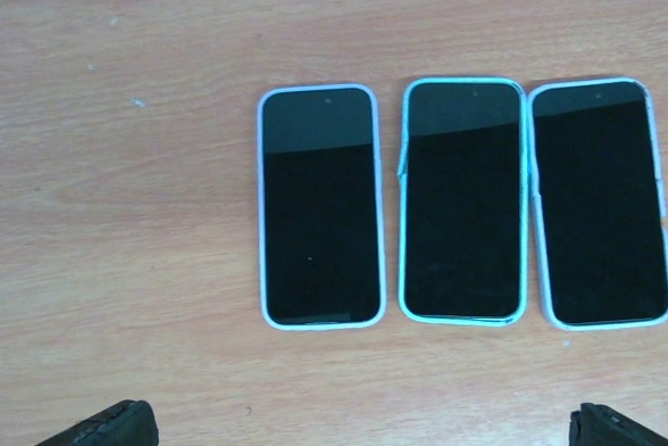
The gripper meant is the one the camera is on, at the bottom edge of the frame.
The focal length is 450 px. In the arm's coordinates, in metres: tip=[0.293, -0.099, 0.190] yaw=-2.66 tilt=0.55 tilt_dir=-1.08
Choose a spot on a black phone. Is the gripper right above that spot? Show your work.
Black phone: pixel (462, 165)
Going straight down, the gripper lands at: (366, 353)
Error right in the picture ≈ 0.059 m
Error up in the picture ≈ 0.115 m
Picture right, in the arm's axes = (cos(yaw), sin(yaw)) = (cos(-2.66), sin(-2.66)) = (-0.886, -0.463)
Picture up, in the arm's axes = (-sin(yaw), cos(yaw)) = (0.463, -0.886)
Move = error right × picture right + error up × picture up = 0.059 × (-0.886, -0.463) + 0.115 × (0.463, -0.886) = (0.001, -0.129) m
Target = tip + move = (0.293, -0.099) + (0.001, -0.129) = (0.294, -0.228) m
Length of the move = √(0.001² + (-0.129)²) = 0.129 m
Lined up (within 0.02 m)? 0.129 ≥ 0.02, so no
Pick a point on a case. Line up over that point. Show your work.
Case: pixel (481, 321)
Going straight down, the gripper lands at: (366, 353)
Error right in the picture ≈ 0.068 m
Error up in the picture ≈ 0.020 m
Picture right, in the arm's axes = (cos(yaw), sin(yaw)) = (cos(-2.66), sin(-2.66)) = (-0.886, -0.463)
Picture up, in the arm's axes = (-sin(yaw), cos(yaw)) = (0.463, -0.886)
Move = error right × picture right + error up × picture up = 0.068 × (-0.886, -0.463) + 0.020 × (0.463, -0.886) = (-0.051, -0.049) m
Target = tip + move = (0.293, -0.099) + (-0.051, -0.049) = (0.242, -0.148) m
Length of the move = √((-0.051)² + (-0.049)²) = 0.071 m
Lined up before moving (within 0.02 m)? 0.071 ≥ 0.02, so no
